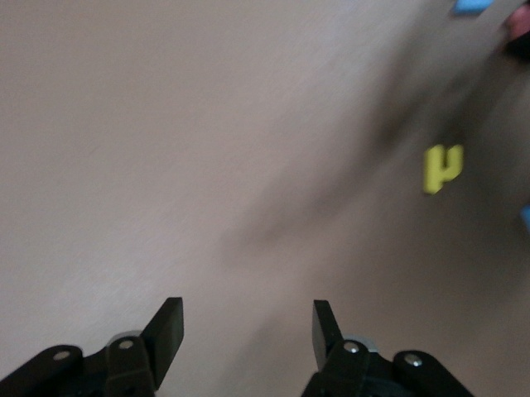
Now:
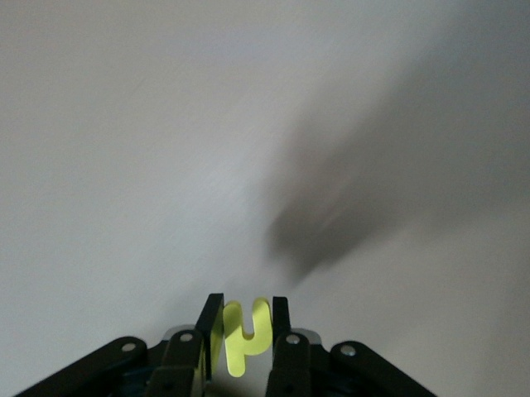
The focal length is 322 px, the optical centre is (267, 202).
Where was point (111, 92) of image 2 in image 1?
[62, 158]
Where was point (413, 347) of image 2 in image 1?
[281, 379]
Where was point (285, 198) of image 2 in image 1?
[188, 250]
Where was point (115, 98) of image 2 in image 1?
[64, 163]
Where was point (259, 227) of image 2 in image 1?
[166, 273]
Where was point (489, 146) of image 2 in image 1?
[323, 223]
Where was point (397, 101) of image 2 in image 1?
[267, 189]
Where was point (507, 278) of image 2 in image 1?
[340, 316]
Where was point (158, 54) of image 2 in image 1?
[107, 138]
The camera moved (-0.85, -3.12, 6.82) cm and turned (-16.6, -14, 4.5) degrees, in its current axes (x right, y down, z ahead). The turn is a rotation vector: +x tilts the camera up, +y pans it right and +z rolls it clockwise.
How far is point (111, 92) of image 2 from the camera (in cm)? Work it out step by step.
Same point in image 1: (62, 158)
Lens distortion: small
Without the rotation = (62, 158) rotated by (16.6, 14, -4.5) degrees = (143, 81)
Parallax in x = 143 − 111 = 32 px
Pixels from centre = 143 − 267 = -124 px
Depth = (focal length × move right − pixels from centre × move ahead) ÷ parallax = (322 × (-0.85) − (-124) × 6.82) ÷ 32 = (-273.7 − (-845.68)) ÷ 32 = 571.98 ÷ 32 = 17.9 cm
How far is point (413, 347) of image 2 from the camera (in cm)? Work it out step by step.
Same point in image 1: (281, 379)
Lens distortion: small
Without the rotation = (281, 379) rotated by (16.6, 14, -4.5) degrees = (367, 272)
Parallax in y = 272 − 347 = -75 px
Pixels from centre = 272 − 202 = 70 px
Depth = (focal length × move down − pixels from centre × move ahead) ÷ parallax = (322 × (-3.12) − 70 × 6.82) ÷ (-75) = (-1004.64 − 477.4) ÷ (-75) = -1482.04 ÷ (-75) = 19.8 cm
